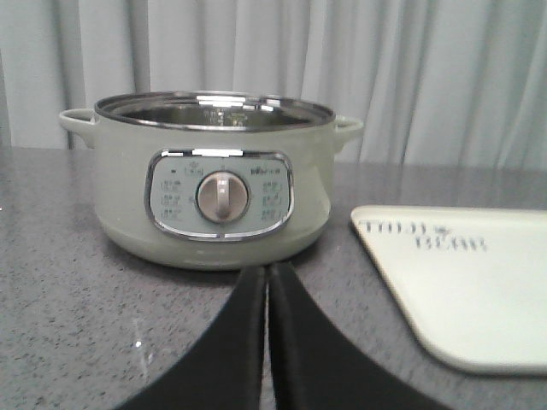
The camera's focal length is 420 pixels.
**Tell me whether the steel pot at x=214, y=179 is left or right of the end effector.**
Left

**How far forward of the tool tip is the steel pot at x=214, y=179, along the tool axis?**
8 inches

